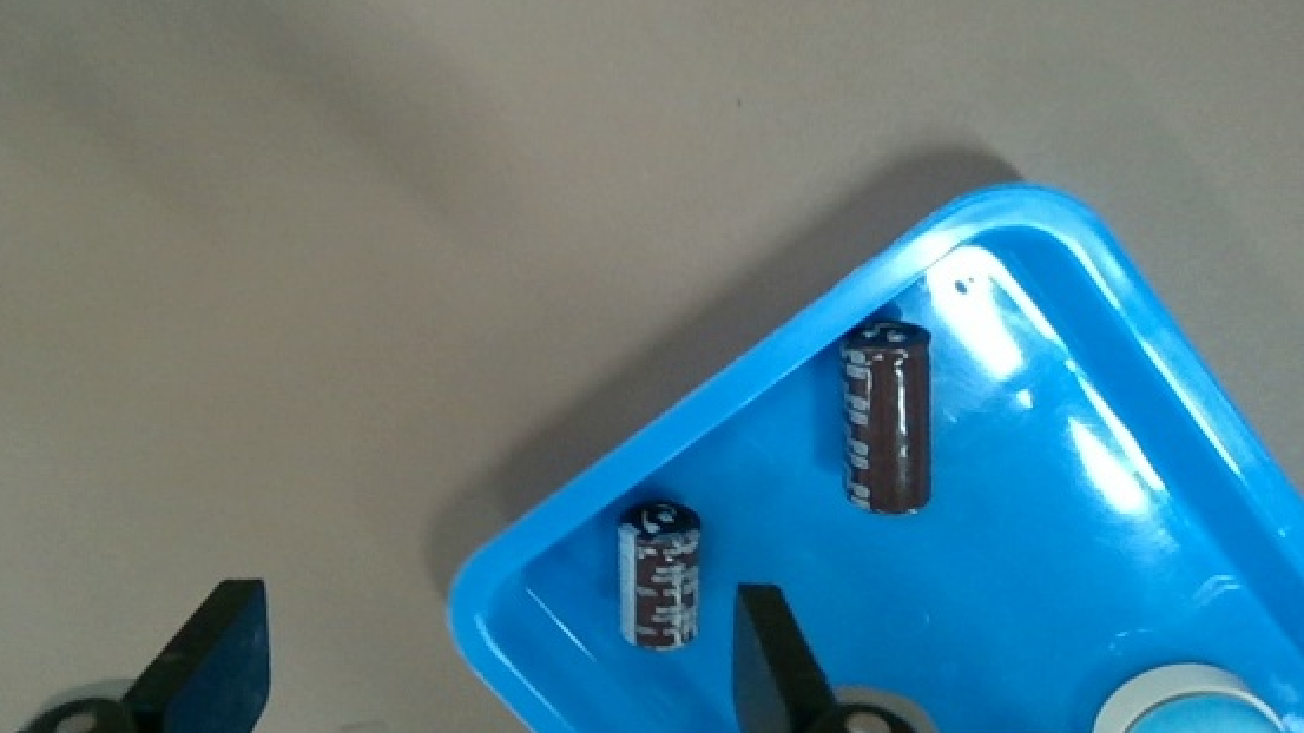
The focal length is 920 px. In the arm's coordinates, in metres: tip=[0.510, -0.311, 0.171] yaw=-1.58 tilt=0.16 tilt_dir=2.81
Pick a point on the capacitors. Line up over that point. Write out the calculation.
Capacitors: pixel (887, 415)
Where the gripper would land: (553, 349)
Gap right in the picture ~ 0.113 m
Gap up in the picture ~ -0.015 m
Picture right, in the arm's axes = (cos(yaw), sin(yaw)) = (cos(-1.58), sin(-1.58)) = (-0.009, -1.000)
Picture up, in the arm's axes = (-sin(yaw), cos(yaw)) = (1.000, -0.009)
Move = gap right * picture right + gap up * picture up = 0.113 * (-0.009, -1.000) + (-0.015) * (1.000, -0.009) = (-0.016, -0.113) m
Goal = tip + move = (0.510, -0.311) + (-0.016, -0.113) = (0.494, -0.424) m
Distance to move = sqrt((-0.016)**2 + (-0.113)**2) = 0.114 m
Lined up to begin with (within 0.02 m)? 0.114 >= 0.02, so no
